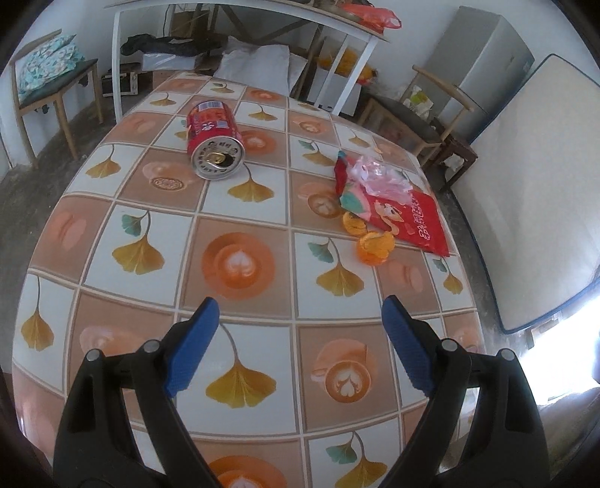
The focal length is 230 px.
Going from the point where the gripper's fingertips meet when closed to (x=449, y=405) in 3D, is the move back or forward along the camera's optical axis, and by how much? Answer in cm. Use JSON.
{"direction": "back", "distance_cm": 8.8}

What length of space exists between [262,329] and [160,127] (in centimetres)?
31.1

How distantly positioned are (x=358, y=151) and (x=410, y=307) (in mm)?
289

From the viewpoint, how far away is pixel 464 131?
4.889 ft

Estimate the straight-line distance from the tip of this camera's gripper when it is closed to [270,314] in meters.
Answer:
0.065

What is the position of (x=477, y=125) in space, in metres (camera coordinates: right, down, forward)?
(1.531, -0.989, 1.378)

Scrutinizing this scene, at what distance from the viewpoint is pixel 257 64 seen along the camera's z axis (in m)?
1.022

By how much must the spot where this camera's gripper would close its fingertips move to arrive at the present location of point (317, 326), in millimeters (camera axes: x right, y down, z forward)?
(14, 41, 60)

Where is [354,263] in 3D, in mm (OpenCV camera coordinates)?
(58, 26, 245)

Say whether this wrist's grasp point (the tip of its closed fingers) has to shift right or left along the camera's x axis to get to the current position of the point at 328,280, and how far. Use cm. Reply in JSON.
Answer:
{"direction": "right", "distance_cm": 2.6}

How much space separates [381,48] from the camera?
147.9 cm

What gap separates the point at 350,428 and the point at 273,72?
1505 mm

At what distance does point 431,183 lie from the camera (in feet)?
5.039

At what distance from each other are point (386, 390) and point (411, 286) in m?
0.129

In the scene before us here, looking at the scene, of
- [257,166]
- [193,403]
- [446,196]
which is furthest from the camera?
[446,196]

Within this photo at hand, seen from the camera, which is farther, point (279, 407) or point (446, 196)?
point (446, 196)

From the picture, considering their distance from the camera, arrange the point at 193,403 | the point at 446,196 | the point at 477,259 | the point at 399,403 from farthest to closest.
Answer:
the point at 446,196 > the point at 477,259 > the point at 399,403 > the point at 193,403

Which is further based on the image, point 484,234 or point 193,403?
point 484,234

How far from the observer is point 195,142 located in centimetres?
19.8

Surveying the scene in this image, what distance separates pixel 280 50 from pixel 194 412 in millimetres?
1529

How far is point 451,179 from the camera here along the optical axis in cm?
140.3

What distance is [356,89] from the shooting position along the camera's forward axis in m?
1.422

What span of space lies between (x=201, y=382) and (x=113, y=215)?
17.6 cm

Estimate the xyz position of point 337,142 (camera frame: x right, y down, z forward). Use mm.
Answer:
(65, -177, 390)

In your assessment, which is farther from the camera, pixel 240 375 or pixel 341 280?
pixel 341 280

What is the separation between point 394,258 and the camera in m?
0.271

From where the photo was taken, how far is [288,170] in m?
0.297
